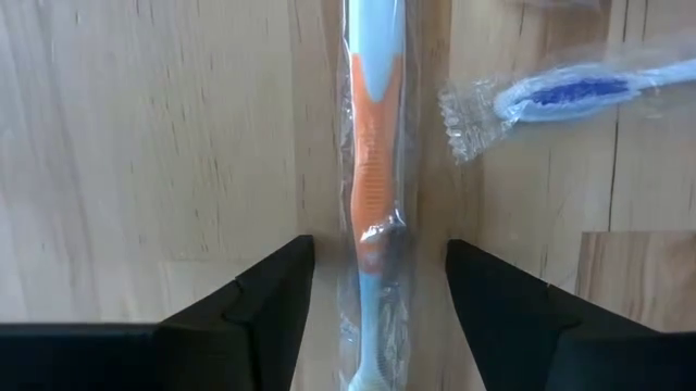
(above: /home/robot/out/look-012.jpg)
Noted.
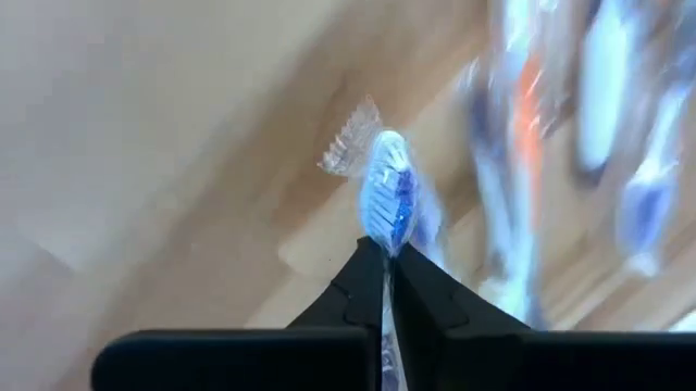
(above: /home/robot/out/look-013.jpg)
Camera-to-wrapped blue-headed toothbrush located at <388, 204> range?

10.4 cm

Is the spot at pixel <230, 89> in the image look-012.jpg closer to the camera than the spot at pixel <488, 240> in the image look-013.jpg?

yes

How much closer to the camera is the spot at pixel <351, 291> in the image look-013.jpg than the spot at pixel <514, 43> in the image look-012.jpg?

2.5 cm

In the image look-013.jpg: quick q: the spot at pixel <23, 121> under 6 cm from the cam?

no

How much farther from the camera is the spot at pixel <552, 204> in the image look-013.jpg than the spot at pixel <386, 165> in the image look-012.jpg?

3.5 cm

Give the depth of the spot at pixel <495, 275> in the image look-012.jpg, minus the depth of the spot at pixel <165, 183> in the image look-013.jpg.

-2.8 cm

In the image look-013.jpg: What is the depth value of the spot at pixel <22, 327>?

10.9 cm

